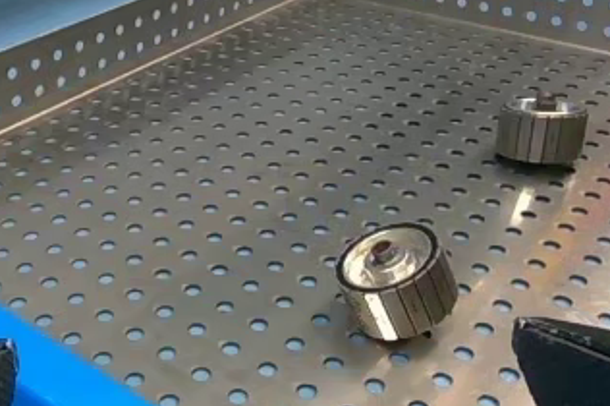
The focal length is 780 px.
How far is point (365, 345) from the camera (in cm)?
26.5
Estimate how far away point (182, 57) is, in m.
0.48
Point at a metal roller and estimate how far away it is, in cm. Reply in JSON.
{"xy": [394, 275], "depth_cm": 26.6}
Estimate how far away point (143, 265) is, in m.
0.31
